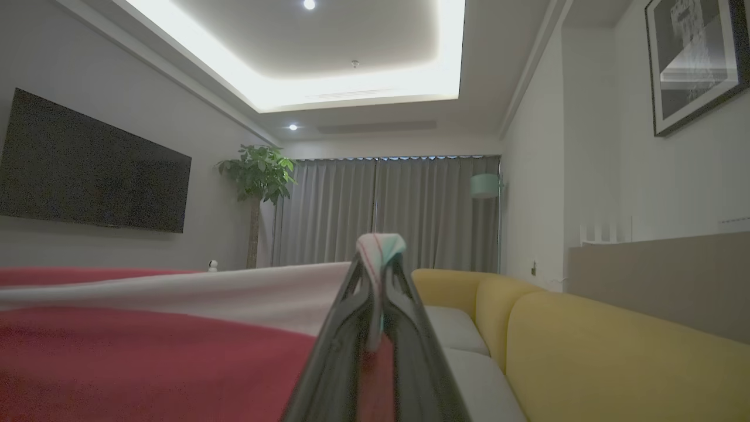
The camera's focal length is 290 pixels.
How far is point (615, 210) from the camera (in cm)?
145.1
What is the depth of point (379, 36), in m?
2.316
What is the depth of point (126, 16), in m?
1.956
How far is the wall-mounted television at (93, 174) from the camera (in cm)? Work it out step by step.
True size ≈ 71.5 cm
Edges: (87, 224), (100, 121)
Apparent size = √((100 - 87)² + (224 - 121)²) = 104 px
Depth = focal length × true size / apparent size = 290 × 71.5 / 104 = 199.4 cm
